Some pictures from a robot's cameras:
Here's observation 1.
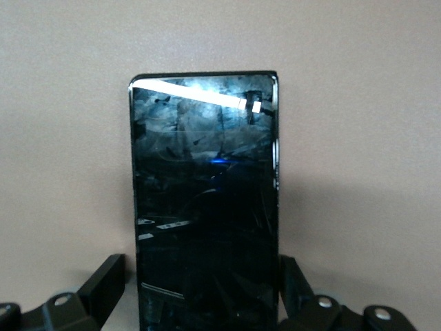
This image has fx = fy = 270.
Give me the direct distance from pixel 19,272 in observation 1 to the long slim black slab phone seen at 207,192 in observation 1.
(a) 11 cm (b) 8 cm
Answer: (a) 11 cm
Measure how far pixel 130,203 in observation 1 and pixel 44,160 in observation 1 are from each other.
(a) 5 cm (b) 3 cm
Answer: (a) 5 cm
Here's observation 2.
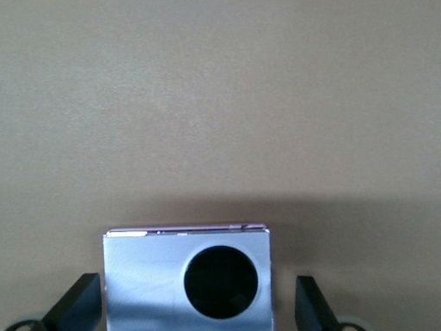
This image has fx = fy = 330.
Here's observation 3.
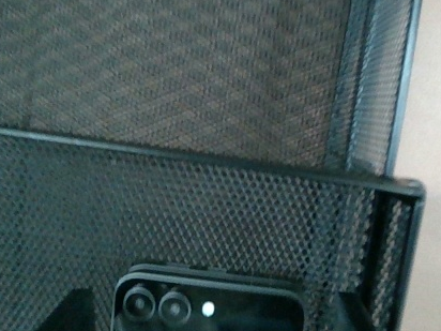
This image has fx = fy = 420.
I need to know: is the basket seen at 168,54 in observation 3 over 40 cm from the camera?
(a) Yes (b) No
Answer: (b) No
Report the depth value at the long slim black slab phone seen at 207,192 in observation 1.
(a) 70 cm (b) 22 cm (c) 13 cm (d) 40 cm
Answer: (c) 13 cm
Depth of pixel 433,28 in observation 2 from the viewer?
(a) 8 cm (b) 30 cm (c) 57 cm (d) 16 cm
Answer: (d) 16 cm
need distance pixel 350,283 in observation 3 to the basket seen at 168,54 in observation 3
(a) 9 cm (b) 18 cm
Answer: (b) 18 cm
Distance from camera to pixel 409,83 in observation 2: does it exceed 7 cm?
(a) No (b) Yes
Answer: (b) Yes
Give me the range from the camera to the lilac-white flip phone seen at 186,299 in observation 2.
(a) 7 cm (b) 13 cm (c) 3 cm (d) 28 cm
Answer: (b) 13 cm
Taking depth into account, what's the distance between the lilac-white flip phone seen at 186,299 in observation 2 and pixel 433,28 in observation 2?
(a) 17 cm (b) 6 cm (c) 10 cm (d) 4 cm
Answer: (a) 17 cm
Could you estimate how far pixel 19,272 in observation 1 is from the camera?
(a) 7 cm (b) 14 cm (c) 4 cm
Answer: (b) 14 cm
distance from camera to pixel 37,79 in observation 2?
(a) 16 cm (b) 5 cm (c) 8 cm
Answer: (a) 16 cm
